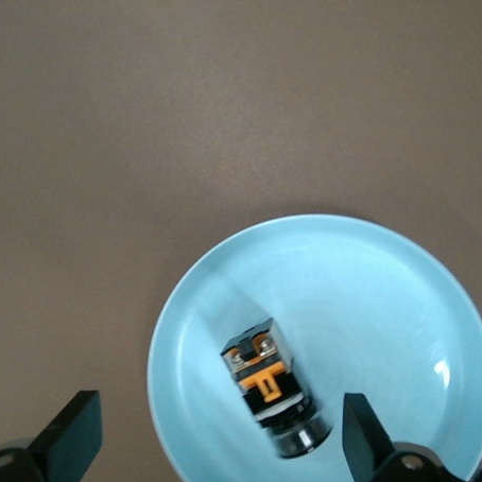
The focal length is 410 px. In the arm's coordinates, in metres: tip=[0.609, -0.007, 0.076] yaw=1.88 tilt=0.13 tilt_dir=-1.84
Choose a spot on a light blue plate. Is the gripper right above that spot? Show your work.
Light blue plate: pixel (377, 321)
Where the gripper would land: (237, 379)
Offset right in the image ≈ 0.075 m
Offset up in the image ≈ 0.024 m
Image right, in the arm's axes = (cos(yaw), sin(yaw)) = (cos(1.88), sin(1.88)) = (-0.304, 0.953)
Image up, in the arm's axes = (-sin(yaw), cos(yaw)) = (-0.953, -0.304)
Move = offset right · image right + offset up · image up = 0.075 · (-0.304, 0.953) + 0.024 · (-0.953, -0.304) = (-0.046, 0.064) m
Goal = tip + move = (0.609, -0.007) + (-0.046, 0.064) = (0.563, 0.057) m
Distance to move = √((-0.046)² + 0.064²) = 0.079 m
Lined up (within 0.02 m)? 0.079 ≥ 0.02, so no
